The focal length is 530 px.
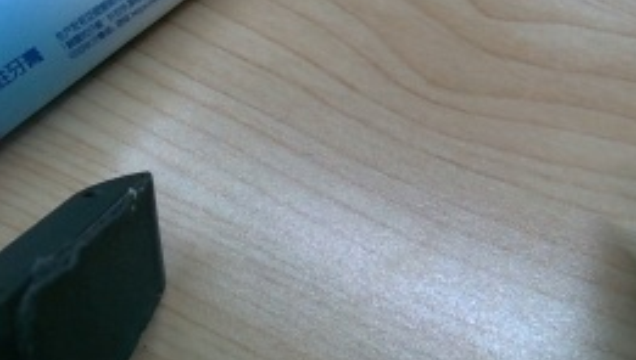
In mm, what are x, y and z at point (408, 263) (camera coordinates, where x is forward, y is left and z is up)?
(101, -17, -16)

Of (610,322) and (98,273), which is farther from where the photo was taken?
(610,322)

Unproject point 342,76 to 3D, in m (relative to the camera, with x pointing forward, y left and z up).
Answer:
(0.121, -0.006, 0.024)

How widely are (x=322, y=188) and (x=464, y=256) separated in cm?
3.1

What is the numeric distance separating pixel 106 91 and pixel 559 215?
0.335ft

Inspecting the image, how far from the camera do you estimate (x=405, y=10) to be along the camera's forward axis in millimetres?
128

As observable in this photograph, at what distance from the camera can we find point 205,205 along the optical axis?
10.9 cm

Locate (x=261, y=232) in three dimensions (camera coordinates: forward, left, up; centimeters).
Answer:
(10.6, 1.1, -1.0)

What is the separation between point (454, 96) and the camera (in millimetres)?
116

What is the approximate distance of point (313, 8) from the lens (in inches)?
5.12

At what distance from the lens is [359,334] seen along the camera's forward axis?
0.096 m

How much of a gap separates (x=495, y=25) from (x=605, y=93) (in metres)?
0.030

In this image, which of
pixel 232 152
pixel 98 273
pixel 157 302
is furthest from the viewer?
pixel 232 152

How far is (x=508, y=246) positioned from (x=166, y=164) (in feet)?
0.235

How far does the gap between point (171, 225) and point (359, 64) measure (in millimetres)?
54

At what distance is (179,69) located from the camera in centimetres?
12.5

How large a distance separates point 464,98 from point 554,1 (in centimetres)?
3.8

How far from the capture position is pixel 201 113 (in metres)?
0.119

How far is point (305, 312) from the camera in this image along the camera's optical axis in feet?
0.324

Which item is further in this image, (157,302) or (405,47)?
(405,47)

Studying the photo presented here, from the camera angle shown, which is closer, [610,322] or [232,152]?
[610,322]

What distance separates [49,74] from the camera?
108 mm

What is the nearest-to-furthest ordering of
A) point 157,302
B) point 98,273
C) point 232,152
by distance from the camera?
point 98,273, point 157,302, point 232,152
